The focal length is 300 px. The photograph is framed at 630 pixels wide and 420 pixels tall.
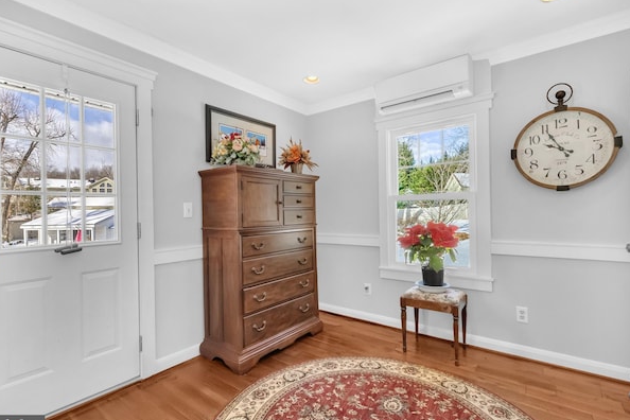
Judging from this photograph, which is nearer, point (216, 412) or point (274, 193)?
point (216, 412)

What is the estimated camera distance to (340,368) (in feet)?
7.38

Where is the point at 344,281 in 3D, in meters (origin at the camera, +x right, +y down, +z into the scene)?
(0.33, 0.82, 3.44)

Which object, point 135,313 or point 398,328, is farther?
point 398,328

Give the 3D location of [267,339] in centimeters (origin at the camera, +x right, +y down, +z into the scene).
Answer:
(-38, 105, 243)

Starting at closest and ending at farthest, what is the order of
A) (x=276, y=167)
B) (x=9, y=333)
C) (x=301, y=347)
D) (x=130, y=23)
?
(x=9, y=333) → (x=130, y=23) → (x=301, y=347) → (x=276, y=167)

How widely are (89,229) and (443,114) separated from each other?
292 centimetres

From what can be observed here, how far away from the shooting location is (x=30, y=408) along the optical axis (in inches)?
65.2

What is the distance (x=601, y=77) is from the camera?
217cm

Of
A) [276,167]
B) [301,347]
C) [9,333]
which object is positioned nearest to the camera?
[9,333]

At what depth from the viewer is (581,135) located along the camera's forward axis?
220cm

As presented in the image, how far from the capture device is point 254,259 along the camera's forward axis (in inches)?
92.7

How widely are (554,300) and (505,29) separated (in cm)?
205

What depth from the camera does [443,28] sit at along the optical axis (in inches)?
86.4

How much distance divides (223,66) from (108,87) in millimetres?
974

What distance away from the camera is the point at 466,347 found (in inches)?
101

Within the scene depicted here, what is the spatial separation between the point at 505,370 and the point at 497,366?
0.21 feet

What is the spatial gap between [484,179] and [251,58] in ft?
7.26

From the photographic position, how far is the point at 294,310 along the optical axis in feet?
8.88

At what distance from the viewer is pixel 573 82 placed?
7.41 ft

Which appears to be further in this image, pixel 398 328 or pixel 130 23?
pixel 398 328

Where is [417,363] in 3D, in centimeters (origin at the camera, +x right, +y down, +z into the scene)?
(79, 118, 234)

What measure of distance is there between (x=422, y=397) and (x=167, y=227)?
212 centimetres
